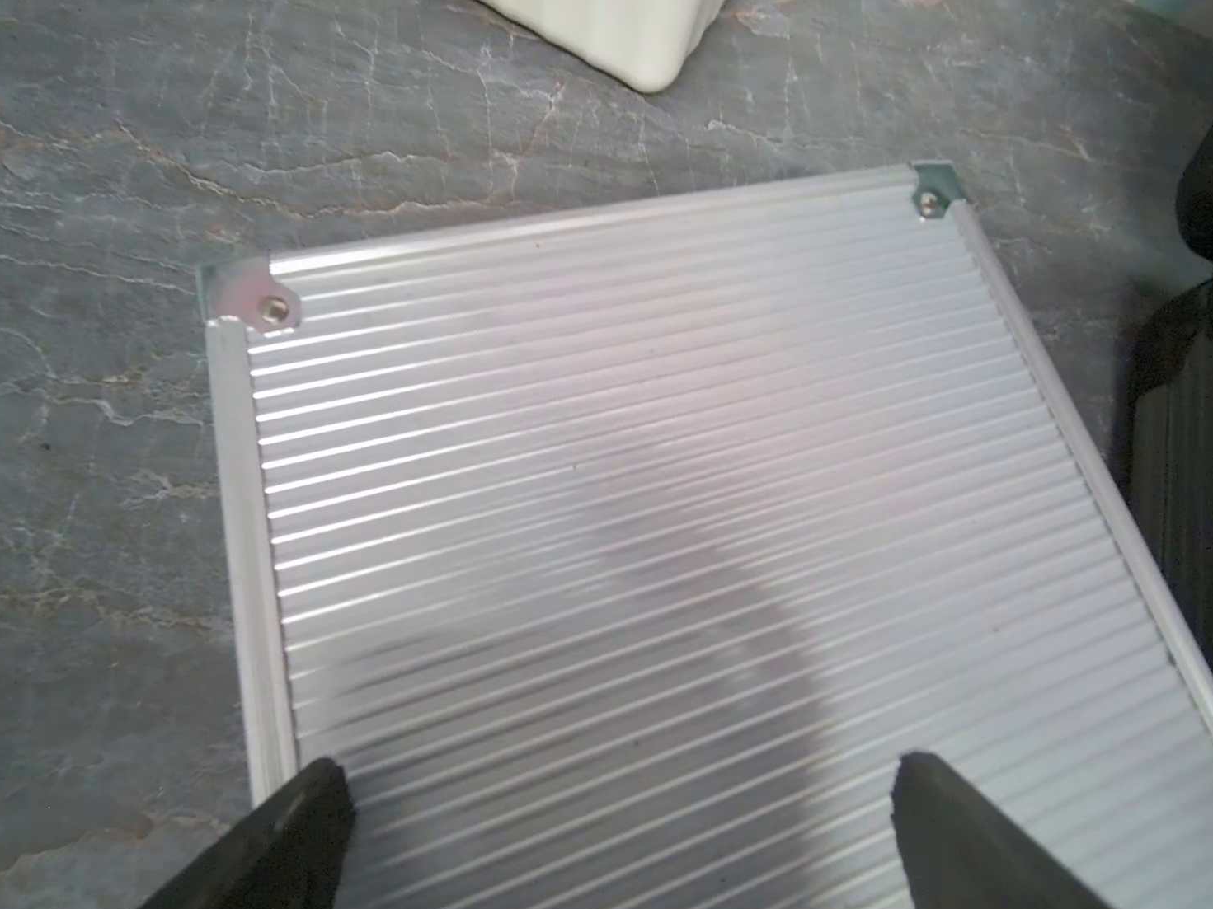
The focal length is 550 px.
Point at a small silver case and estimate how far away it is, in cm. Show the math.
Pixel: (675, 511)
Edge pixels: (238, 659), (1156, 570)
Span in pixels = sqrt((1156 - 238)**2 + (659 - 570)**2) = 922 px
Physical span ~ 21.0 cm
Depth = focal length * physical span / span in pixels = 550 * 21.0 / 922 = 12.5 cm
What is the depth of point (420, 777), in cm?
10.4
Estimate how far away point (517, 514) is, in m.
0.120
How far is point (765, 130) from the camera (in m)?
0.245
